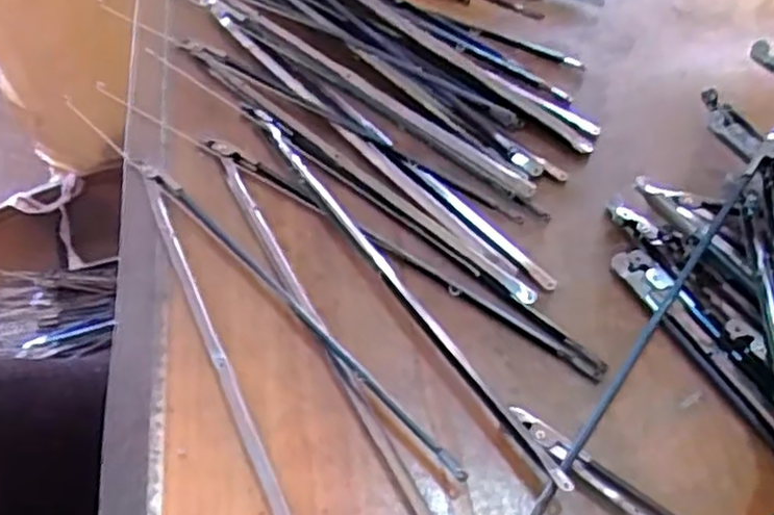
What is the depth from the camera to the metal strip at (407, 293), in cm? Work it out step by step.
Opposite edges: (254, 111), (567, 492)
Physical size across the view ~ 16.7 cm
Size in pixels = sqrt((567 - 254)**2 + (492 - 111)**2) = 493 px
Focal length ~ 750 px
Distance = focal length * physical size / size in pixels = 750 * 16.7 / 493 = 25.4 cm
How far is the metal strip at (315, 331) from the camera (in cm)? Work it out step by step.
Opposite edges: (153, 171), (466, 479)
Physical size across the view ~ 14.5 cm
Size in pixels = sqrt((466 - 153)**2 + (479 - 171)**2) = 439 px
Distance = focal length * physical size / size in pixels = 750 * 14.5 / 439 = 24.8 cm
